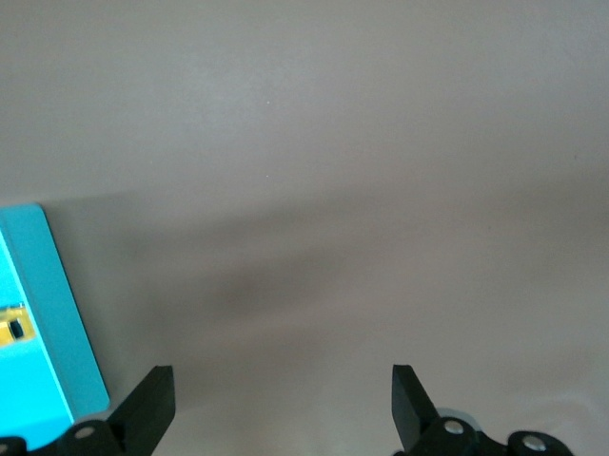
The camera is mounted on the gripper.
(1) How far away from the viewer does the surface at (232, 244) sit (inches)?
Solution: 20.0 inches
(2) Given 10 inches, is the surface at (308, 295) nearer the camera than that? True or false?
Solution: false
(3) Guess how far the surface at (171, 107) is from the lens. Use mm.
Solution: 456 millimetres
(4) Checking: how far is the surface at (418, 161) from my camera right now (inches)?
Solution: 20.6 inches
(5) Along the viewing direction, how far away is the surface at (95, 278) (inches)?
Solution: 19.3 inches
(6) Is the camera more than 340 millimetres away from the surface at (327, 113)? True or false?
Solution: true
